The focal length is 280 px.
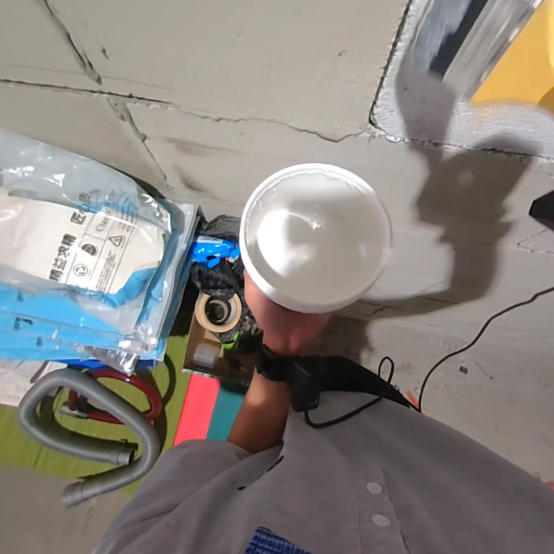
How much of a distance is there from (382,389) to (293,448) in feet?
0.950

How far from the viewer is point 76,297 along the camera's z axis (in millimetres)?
452

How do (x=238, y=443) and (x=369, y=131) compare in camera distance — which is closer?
(x=369, y=131)

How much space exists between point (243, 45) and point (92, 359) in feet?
2.057

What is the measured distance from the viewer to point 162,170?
469 millimetres

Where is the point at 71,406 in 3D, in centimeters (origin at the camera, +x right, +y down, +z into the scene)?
(-47.4, 29.8, 64.9)

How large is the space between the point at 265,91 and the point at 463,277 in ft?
1.994

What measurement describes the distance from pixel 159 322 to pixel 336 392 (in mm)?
343

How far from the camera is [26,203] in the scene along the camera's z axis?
1.421 ft

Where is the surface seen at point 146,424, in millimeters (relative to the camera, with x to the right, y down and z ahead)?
(-288, 324, 620)

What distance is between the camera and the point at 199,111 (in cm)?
33.2

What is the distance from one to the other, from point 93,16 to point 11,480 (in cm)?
183.3

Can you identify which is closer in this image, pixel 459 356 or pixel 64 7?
pixel 64 7

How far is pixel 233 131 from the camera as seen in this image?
1.141ft

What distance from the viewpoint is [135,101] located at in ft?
1.112

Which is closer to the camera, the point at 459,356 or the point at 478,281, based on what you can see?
the point at 478,281

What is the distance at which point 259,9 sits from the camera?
0.219 m

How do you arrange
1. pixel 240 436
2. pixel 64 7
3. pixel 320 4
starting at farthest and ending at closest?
1. pixel 240 436
2. pixel 64 7
3. pixel 320 4

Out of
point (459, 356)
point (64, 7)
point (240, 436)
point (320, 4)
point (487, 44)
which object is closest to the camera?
point (487, 44)

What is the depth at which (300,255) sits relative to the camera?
0.291m

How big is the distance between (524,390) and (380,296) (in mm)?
1033

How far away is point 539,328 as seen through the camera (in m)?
1.245

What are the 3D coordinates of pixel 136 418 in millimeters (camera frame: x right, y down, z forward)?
(-305, 306, 608)
